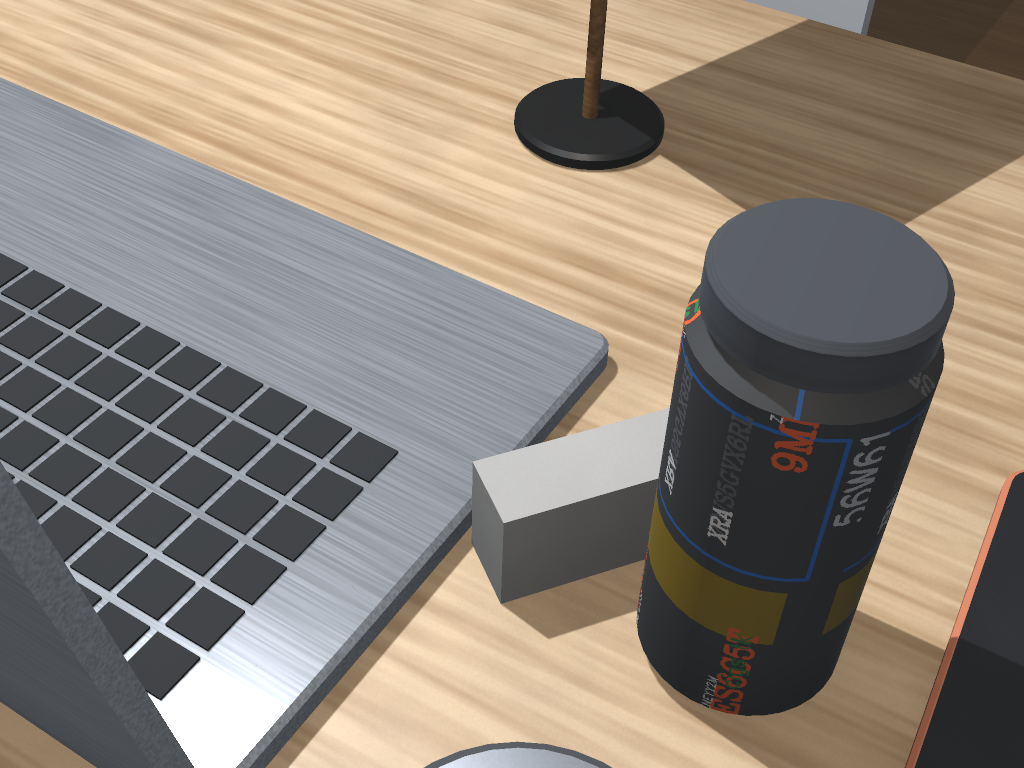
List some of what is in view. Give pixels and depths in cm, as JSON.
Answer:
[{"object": "block", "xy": [567, 506], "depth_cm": 36.9}]

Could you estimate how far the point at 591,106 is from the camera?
0.569m

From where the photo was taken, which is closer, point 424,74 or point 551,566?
point 551,566

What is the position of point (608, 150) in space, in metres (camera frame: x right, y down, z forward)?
(0.042, -0.102, 0.556)

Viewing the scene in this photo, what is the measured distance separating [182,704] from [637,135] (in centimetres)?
32.8

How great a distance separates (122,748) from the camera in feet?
0.979

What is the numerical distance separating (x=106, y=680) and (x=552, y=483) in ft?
0.494

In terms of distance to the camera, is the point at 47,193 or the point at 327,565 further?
the point at 47,193

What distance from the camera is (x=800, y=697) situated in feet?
1.170

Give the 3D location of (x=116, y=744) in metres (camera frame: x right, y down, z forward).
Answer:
(-0.093, 0.085, 0.299)

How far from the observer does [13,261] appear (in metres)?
0.481

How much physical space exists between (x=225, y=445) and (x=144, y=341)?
62 millimetres

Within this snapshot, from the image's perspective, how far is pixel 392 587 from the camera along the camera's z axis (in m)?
0.378

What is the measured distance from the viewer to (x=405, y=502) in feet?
1.320

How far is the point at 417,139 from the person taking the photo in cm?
57.2

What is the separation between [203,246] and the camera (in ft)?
1.617

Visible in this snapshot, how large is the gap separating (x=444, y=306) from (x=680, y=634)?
0.173 metres

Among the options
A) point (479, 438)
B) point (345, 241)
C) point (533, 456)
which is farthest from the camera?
point (345, 241)
